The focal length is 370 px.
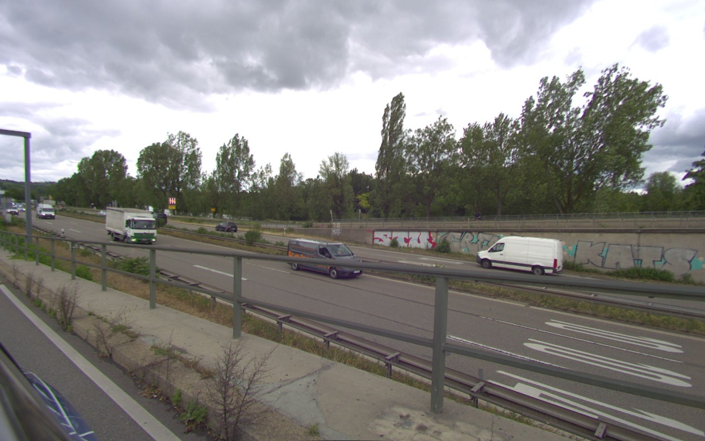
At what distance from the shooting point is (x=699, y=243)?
24.2m

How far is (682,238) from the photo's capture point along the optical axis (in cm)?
2477

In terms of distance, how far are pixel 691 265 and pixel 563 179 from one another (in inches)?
898

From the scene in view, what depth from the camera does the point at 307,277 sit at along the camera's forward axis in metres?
21.6

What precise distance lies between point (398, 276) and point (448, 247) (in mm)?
15396

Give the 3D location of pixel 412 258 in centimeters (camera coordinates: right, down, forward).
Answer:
(589, 342, 3295)

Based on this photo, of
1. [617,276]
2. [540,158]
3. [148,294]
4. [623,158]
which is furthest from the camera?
[540,158]

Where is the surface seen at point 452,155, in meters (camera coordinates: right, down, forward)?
(13.44, -7.89, 46.68)

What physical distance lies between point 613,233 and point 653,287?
195 inches

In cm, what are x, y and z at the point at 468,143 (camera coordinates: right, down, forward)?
(1376, -832, 4145)

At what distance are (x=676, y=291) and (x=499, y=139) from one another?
87.5ft

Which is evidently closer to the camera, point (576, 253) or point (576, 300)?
point (576, 300)

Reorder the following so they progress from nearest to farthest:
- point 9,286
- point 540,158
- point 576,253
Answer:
point 9,286 → point 576,253 → point 540,158

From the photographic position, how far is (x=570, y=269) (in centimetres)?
2445

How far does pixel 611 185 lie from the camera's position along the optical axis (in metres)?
43.8

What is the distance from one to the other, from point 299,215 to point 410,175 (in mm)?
31912

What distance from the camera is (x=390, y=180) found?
56044 mm

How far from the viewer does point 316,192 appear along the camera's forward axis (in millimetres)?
68983

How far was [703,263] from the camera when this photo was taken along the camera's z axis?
79.0 feet

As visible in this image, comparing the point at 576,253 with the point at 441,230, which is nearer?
the point at 576,253

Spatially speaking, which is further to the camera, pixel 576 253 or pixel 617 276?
pixel 617 276

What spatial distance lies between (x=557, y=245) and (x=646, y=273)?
7013 mm

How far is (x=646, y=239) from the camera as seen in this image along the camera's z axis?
25998 millimetres
